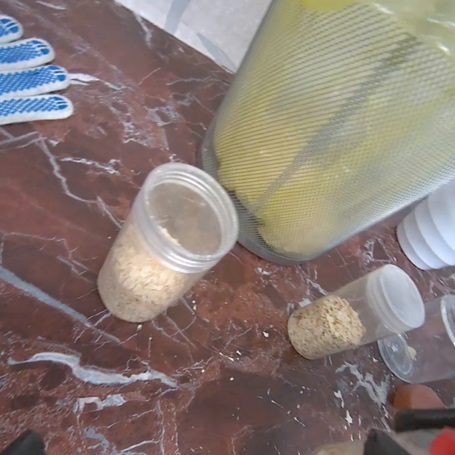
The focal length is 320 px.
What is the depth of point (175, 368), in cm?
27.4
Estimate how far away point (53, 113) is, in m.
0.31
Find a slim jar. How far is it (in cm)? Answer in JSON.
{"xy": [166, 240], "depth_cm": 17.4}
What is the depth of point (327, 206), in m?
0.29
